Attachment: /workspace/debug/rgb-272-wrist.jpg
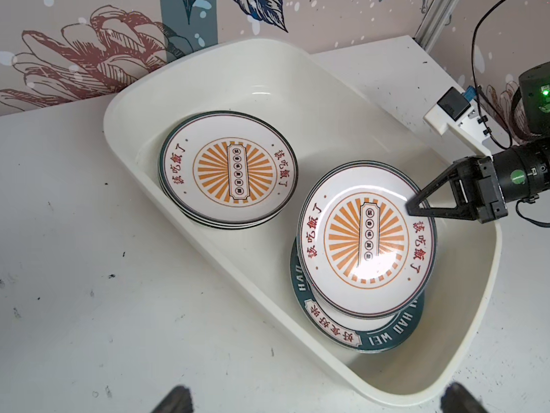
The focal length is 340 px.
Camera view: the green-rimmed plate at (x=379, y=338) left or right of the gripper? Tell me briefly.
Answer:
My answer: right.
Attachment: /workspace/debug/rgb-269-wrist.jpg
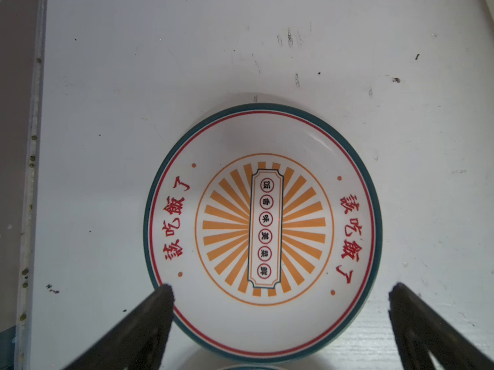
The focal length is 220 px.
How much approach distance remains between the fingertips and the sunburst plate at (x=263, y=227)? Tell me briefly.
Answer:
82 mm along the approach axis.
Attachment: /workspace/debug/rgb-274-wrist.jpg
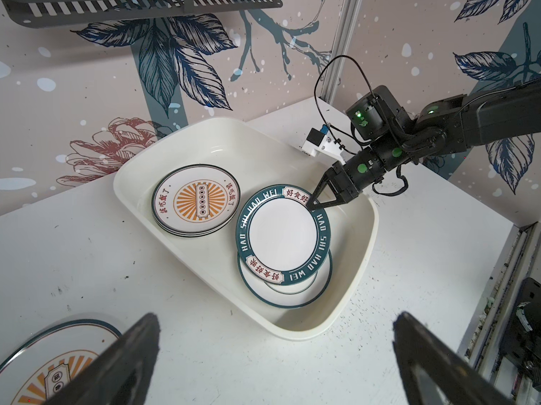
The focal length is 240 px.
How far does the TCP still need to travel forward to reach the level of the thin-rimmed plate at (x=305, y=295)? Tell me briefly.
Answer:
Close to 240 mm.
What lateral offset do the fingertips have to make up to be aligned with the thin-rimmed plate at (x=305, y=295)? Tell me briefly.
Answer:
Maybe 57 mm right.
